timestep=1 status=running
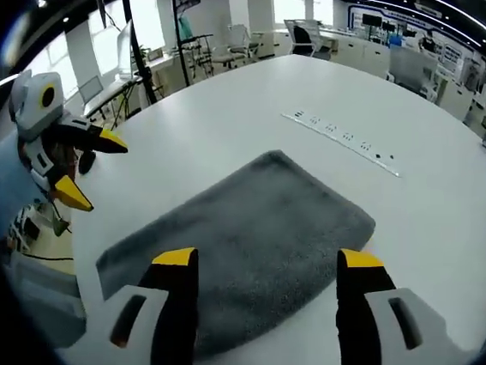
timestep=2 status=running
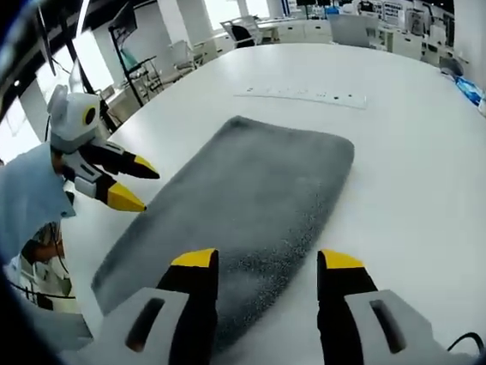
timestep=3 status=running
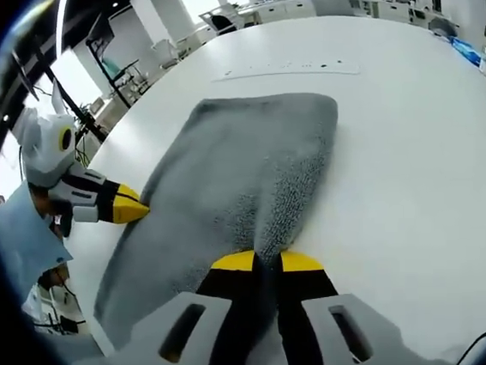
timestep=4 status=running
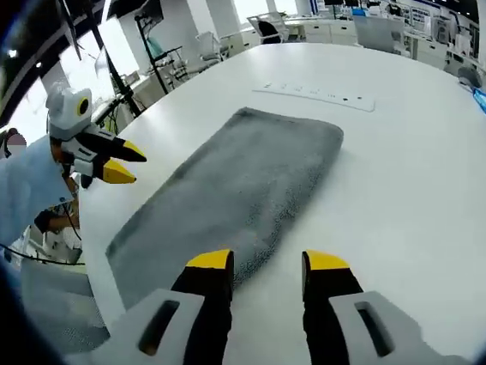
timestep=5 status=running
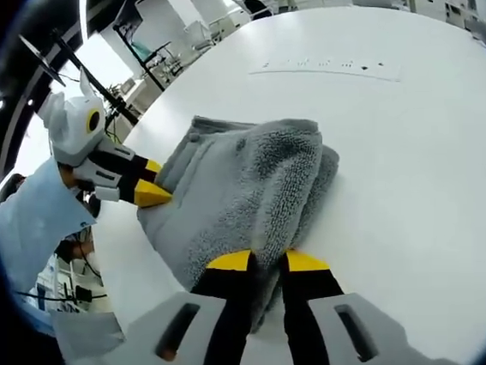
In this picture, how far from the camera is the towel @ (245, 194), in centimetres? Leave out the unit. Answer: 12.7
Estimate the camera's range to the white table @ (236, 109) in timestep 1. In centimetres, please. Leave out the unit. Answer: 42.9
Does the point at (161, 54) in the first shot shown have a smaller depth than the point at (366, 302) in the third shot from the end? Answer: No.
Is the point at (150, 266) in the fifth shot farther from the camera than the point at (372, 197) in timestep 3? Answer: Yes.
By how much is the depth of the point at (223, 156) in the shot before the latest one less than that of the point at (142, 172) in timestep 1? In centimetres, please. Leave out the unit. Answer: 6.7
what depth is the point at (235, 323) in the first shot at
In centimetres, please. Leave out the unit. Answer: 14.0
